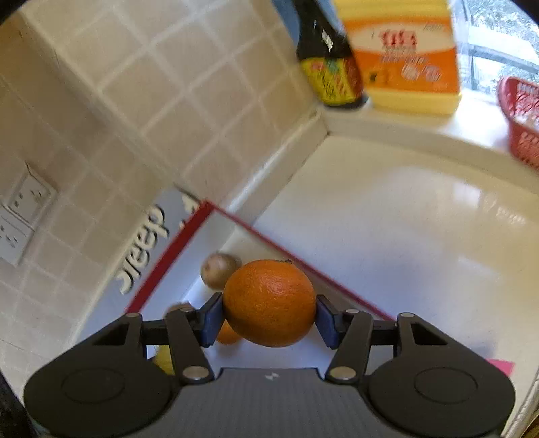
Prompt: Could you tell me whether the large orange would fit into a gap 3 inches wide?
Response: Yes

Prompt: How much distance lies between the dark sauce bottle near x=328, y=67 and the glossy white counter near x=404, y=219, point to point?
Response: About 9.0 inches

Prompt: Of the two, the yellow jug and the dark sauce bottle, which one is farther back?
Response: The dark sauce bottle

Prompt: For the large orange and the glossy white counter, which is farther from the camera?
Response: The glossy white counter

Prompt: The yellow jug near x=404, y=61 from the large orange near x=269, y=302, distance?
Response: About 11.9 inches

